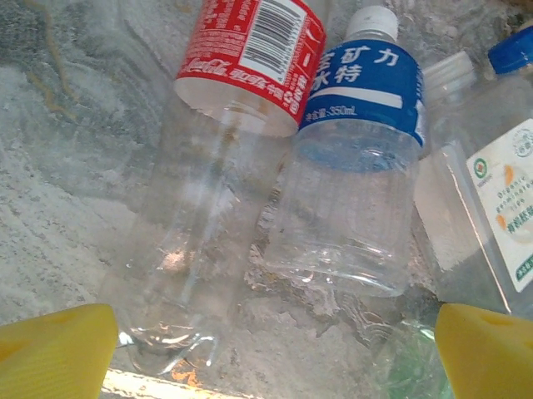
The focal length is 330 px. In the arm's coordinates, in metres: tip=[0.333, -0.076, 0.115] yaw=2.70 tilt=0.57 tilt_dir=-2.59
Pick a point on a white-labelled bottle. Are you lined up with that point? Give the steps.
White-labelled bottle: pixel (500, 191)
Where the gripper would land: (217, 264)
Gap right in the picture ≈ 0.154 m
Gap up in the picture ≈ 0.042 m
Picture right, in the arm's axes = (cos(yaw), sin(yaw)) = (cos(2.70), sin(2.70)) = (-0.904, 0.427)
Picture up, in the arm's axes = (-sin(yaw), cos(yaw)) = (-0.427, -0.904)
Move = gap right * picture right + gap up * picture up = 0.154 * (-0.904, 0.427) + 0.042 * (-0.427, -0.904) = (-0.157, 0.028) m
Goal = tip + move = (0.333, -0.076) + (-0.157, 0.028) = (0.176, -0.048) m
Length of the move = sqrt((-0.157)^2 + 0.028^2) = 0.159 m
Lined up (within 0.02 m)? 0.159 >= 0.02, so no
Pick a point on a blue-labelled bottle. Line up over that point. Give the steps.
Blue-labelled bottle: pixel (354, 166)
Where the gripper would land: (217, 264)
Gap right in the picture ≈ 0.050 m
Gap up in the picture ≈ 0.051 m
Picture right, in the arm's axes = (cos(yaw), sin(yaw)) = (cos(2.70), sin(2.70)) = (-0.904, 0.427)
Picture up, in the arm's axes = (-sin(yaw), cos(yaw)) = (-0.427, -0.904)
Move = gap right * picture right + gap up * picture up = 0.050 * (-0.904, 0.427) + 0.051 * (-0.427, -0.904) = (-0.067, -0.025) m
Goal = tip + move = (0.333, -0.076) + (-0.067, -0.025) = (0.266, -0.101) m
Length of the move = sqrt((-0.067)^2 + (-0.025)^2) = 0.072 m
Lined up already (within 0.02 m)? 0.072 >= 0.02, so no
